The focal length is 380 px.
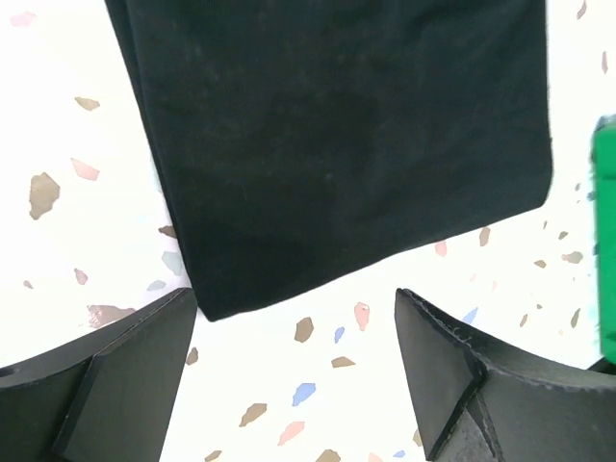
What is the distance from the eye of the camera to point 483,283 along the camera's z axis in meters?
0.275

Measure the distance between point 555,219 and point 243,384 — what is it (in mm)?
264

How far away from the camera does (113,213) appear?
6.71 inches

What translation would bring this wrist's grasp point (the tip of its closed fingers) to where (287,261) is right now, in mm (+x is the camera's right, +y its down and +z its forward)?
(-7, -9, 59)

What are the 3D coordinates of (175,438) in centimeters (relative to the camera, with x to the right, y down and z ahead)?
(-7.6, 11.1, 20.2)

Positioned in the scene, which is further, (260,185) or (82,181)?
(260,185)

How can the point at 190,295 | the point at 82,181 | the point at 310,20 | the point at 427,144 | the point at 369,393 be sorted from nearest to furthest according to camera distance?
the point at 190,295, the point at 82,181, the point at 310,20, the point at 427,144, the point at 369,393

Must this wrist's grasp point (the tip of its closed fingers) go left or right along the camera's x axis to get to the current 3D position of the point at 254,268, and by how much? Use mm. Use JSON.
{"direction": "left", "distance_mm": 24}

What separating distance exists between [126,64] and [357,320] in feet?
0.602

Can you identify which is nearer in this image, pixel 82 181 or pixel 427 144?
pixel 82 181

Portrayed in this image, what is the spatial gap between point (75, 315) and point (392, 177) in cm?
17.9

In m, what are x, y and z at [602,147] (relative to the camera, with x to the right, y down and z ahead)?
(0.224, -0.067, 0.289)

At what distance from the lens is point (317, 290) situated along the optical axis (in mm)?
220

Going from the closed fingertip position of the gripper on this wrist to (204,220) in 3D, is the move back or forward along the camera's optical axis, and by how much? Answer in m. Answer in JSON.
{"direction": "forward", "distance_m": 0.037}

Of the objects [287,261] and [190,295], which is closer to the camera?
[190,295]

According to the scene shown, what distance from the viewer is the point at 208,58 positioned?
0.171m

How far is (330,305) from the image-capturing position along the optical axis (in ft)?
0.741

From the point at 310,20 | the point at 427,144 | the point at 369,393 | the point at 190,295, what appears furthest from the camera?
the point at 369,393

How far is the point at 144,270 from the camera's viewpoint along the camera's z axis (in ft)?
0.592

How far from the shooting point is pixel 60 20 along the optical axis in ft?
0.492

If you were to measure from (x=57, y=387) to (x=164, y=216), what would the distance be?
0.122 meters

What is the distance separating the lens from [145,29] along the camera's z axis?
0.159m

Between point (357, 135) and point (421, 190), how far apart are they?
5.6cm

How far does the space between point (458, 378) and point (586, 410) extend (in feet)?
0.129

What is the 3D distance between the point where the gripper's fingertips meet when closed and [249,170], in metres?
0.074

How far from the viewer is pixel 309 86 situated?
0.192 meters

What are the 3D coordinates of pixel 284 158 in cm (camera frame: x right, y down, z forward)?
(-1.5, -3.9, 19.4)
